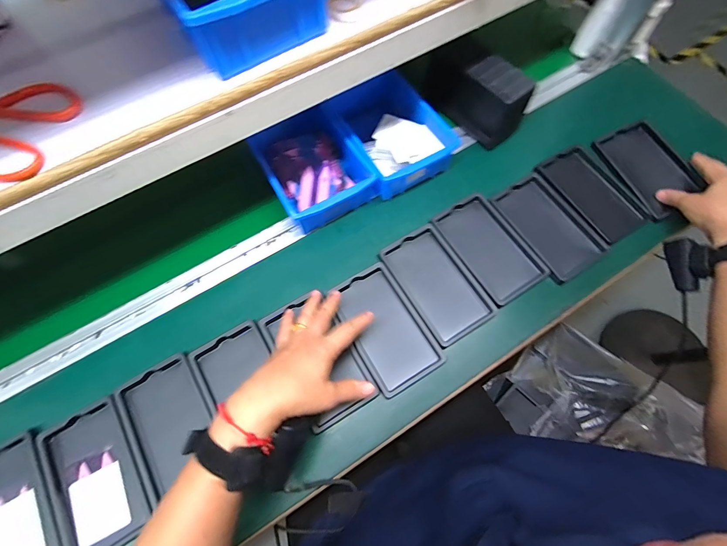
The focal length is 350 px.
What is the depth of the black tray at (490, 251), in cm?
50.4
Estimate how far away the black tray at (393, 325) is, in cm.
46.4
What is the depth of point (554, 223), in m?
0.512
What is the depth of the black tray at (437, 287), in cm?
49.0
